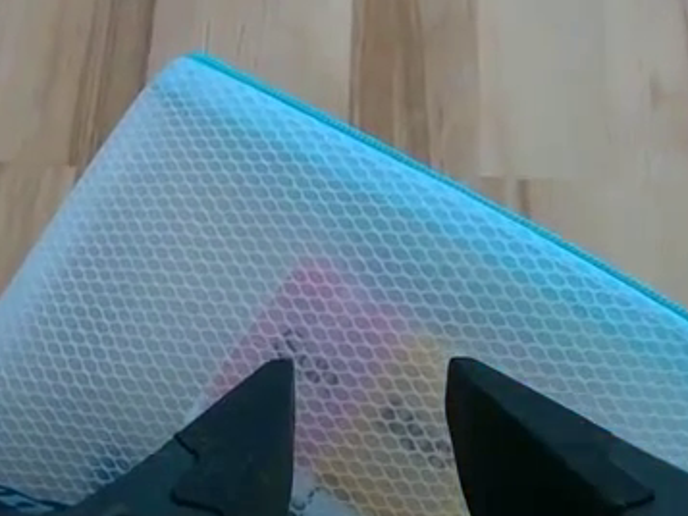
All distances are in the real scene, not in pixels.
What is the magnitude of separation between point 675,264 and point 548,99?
2.71 inches

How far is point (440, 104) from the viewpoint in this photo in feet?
0.70

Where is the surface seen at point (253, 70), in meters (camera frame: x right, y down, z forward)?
(-0.031, -0.064, 0.213)

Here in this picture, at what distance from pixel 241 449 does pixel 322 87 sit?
0.539 ft

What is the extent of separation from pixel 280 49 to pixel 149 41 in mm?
45

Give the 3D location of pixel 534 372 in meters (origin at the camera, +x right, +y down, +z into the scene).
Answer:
(0.047, 0.028, 0.155)

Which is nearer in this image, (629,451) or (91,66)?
(629,451)

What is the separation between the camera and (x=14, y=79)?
0.679 feet

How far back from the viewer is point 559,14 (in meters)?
0.23

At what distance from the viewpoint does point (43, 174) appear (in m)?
0.20

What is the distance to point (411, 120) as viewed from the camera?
8.34 inches

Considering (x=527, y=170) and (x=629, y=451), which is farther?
(x=527, y=170)

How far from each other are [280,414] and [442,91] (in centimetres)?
16.0

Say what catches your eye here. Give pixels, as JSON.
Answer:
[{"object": "white honeycomb-mesh pouch", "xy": [372, 278]}]

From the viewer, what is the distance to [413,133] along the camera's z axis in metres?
0.21

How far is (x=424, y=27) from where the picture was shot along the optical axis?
22.1cm

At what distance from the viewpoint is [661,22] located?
227mm
